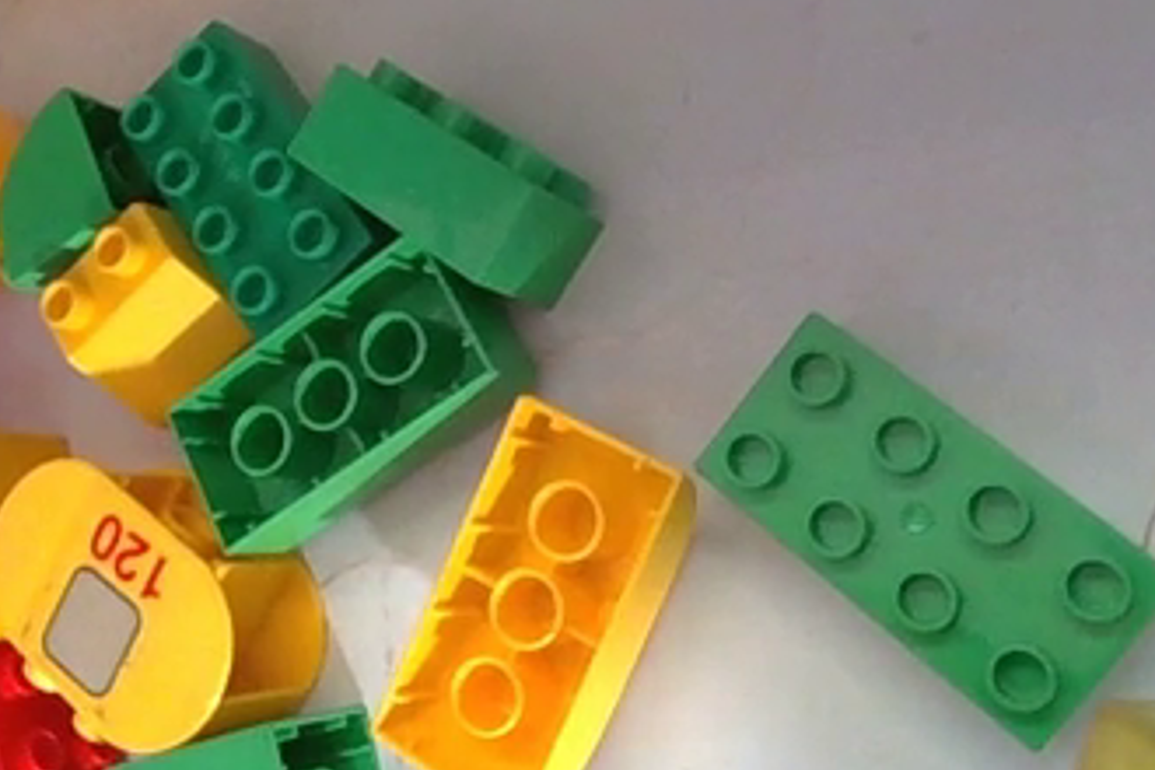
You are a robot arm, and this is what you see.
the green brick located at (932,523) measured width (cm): 3.2
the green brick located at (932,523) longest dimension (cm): 6.3
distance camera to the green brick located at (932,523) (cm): 20.0
